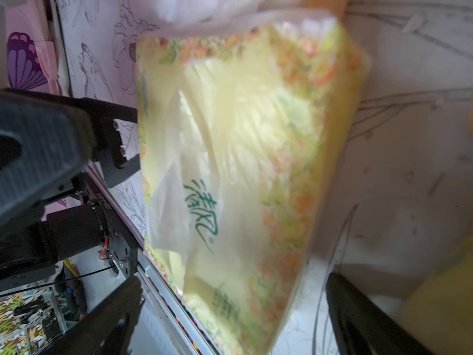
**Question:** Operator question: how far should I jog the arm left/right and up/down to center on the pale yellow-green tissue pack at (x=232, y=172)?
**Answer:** left 0.2 cm, up 5.8 cm

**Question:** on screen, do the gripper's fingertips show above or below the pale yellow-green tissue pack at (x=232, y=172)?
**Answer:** below

